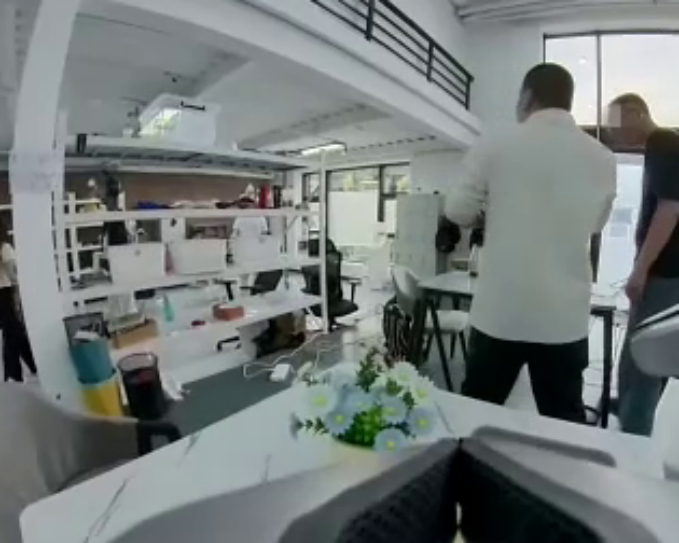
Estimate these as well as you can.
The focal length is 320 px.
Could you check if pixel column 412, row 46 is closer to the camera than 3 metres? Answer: no
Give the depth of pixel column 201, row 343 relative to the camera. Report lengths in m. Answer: 3.65 metres
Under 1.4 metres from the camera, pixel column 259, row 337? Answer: no
